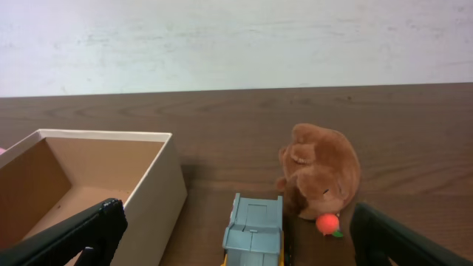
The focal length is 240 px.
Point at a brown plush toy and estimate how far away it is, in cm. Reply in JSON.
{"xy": [319, 183], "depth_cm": 24.5}
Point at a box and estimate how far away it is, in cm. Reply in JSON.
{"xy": [69, 168], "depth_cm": 33.1}
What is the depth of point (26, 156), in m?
0.28
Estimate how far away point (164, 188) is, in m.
0.25
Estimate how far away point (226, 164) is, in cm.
37.5
